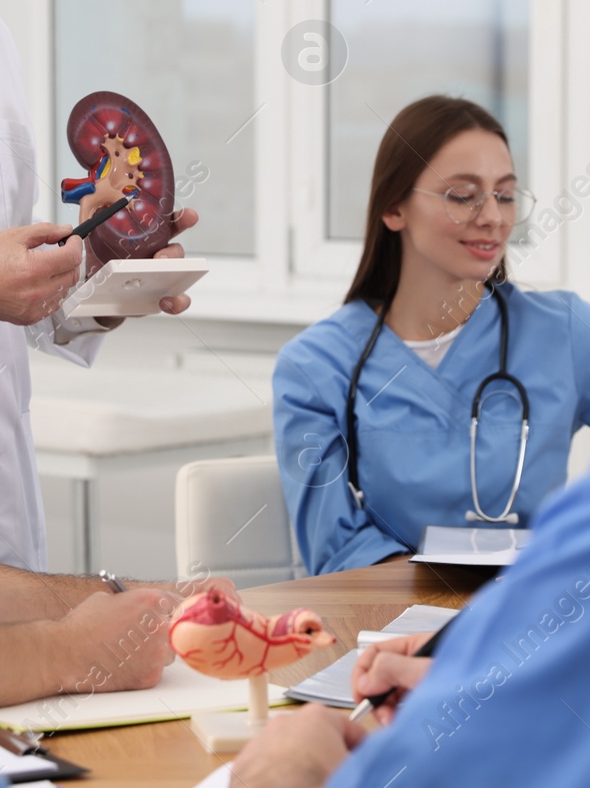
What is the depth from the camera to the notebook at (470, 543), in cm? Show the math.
Edge pixels: (420, 541), (525, 544)
Physical span across the line of sight ~ 15.0 cm
Span in the image = sqrt((525 - 420)**2 + (544 - 541)**2) = 105 px
Focal length ~ 1450 px
Depth = focal length * physical span / span in the image = 1450 * 15.0 / 105 = 207.1 cm
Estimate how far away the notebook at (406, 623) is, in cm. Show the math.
Edge pixels: (286, 695), (459, 610)
Physical span across the line of sight ~ 21.0 cm
Span in the image = sqrt((459 - 286)**2 + (695 - 610)**2) = 193 px
Depth = focal length * physical span / span in the image = 1450 * 21.0 / 193 = 157.8 cm
